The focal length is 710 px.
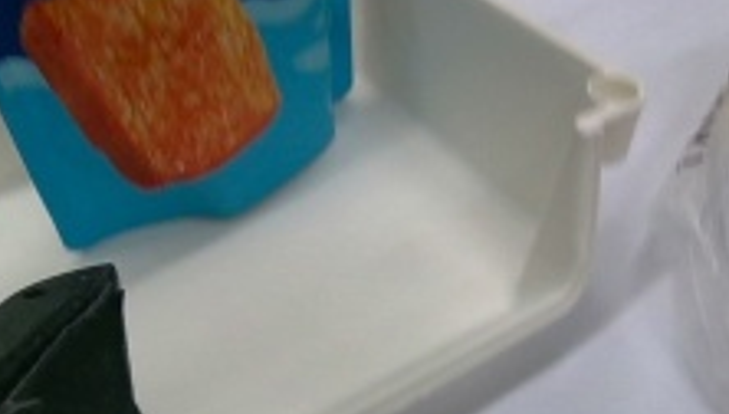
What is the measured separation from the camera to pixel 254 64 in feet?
0.908

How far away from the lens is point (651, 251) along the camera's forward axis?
287 millimetres

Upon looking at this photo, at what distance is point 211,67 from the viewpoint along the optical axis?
266 millimetres

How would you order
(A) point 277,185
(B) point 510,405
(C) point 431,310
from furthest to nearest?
(A) point 277,185 → (C) point 431,310 → (B) point 510,405

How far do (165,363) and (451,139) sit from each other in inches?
6.20

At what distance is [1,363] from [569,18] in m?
0.413

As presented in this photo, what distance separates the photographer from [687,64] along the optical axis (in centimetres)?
39.1

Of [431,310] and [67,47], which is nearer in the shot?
[67,47]

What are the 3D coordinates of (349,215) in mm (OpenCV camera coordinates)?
(-6, 4, 305)

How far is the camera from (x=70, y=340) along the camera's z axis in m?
0.079

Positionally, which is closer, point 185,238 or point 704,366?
point 704,366

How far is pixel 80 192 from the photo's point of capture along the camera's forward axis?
27.5cm

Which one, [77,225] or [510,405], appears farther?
[77,225]

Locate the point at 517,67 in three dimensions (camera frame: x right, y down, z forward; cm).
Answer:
(5.8, -5.3, 27.1)

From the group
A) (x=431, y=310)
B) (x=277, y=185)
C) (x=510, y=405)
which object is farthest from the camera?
(x=277, y=185)

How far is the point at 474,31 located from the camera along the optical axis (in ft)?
0.936

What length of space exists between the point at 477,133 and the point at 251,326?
0.126 metres

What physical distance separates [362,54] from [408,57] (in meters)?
0.039

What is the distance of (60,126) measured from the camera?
0.255 meters

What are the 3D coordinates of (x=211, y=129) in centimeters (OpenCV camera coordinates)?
(-5.9, -2.9, 27.6)

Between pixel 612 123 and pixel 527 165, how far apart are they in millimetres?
67

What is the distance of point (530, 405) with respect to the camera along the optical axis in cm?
23.4
